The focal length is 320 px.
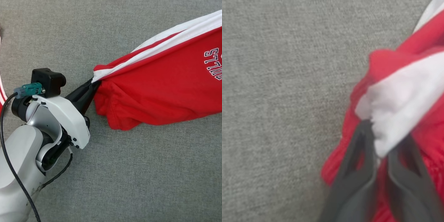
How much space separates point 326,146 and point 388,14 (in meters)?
0.09

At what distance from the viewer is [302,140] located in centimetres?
12.6

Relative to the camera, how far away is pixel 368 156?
8.6 centimetres

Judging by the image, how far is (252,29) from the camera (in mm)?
152

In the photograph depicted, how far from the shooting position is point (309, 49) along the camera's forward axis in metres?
0.15

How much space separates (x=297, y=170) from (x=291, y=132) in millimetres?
16

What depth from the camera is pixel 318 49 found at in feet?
0.49

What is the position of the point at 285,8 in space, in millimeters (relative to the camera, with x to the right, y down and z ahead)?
(-23, -51, 162)

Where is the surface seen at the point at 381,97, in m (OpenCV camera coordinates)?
(0.016, -0.004, 0.101)

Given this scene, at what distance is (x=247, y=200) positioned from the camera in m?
0.11

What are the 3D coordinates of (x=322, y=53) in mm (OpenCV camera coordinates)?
(-4, -27, 149)

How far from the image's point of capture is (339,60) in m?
0.15

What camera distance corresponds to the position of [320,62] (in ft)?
0.48

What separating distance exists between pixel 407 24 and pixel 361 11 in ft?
0.08

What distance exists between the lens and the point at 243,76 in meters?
0.14
